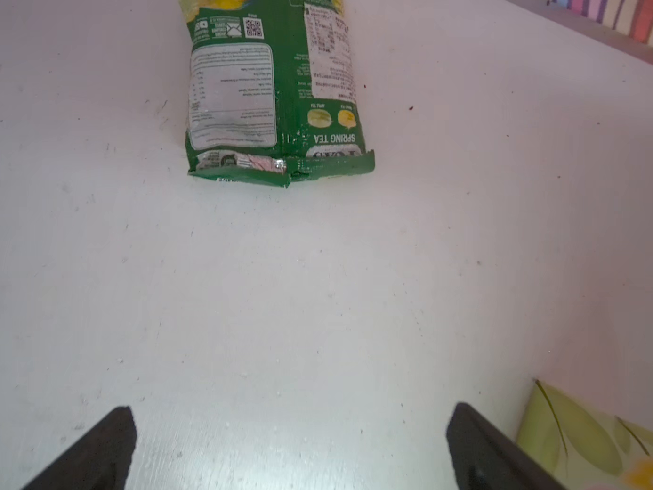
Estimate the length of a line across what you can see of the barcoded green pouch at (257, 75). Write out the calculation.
Real size ~ 11.2 cm
Edges: (190, 80), (351, 70)
Size in the image = sqrt((351 - 190)**2 + (80 - 70)**2) = 161 px
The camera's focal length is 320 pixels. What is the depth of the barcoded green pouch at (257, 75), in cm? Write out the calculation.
Depth = focal length * real size / size in the image = 320 * 11.2 / 161 = 22.3 cm
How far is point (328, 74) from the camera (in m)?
0.216
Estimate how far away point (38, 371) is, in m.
0.210
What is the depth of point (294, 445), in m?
0.236
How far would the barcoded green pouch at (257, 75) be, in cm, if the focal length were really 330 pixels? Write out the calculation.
Depth = focal length * real size / size in the image = 330 * 11.2 / 161 = 23.0 cm
